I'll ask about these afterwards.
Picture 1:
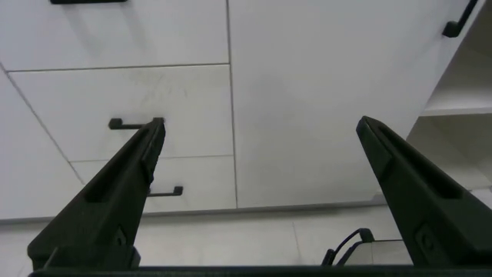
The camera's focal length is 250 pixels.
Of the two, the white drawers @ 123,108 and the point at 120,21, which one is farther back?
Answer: Farther: the white drawers @ 123,108
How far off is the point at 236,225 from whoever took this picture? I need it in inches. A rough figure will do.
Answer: Approximately 31 inches.
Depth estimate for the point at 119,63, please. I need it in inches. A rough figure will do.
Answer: Maybe 17 inches.
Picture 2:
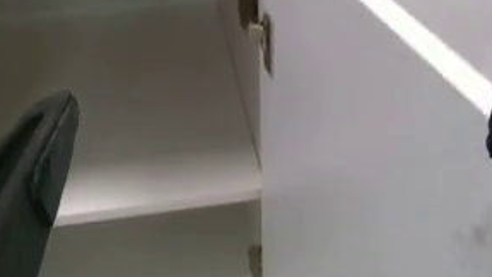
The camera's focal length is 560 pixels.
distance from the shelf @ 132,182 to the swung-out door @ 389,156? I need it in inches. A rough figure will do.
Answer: Best guess: 16 inches.
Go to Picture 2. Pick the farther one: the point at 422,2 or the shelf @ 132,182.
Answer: The point at 422,2.
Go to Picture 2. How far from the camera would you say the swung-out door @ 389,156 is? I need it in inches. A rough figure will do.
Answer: It's 13 inches away.
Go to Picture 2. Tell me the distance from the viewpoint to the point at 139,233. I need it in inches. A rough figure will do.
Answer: Depth: 37 inches.
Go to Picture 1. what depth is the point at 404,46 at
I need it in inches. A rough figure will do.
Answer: That's 17 inches.
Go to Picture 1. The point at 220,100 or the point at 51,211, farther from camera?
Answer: That's the point at 51,211.
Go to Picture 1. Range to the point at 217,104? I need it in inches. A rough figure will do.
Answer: It's 19 inches away.
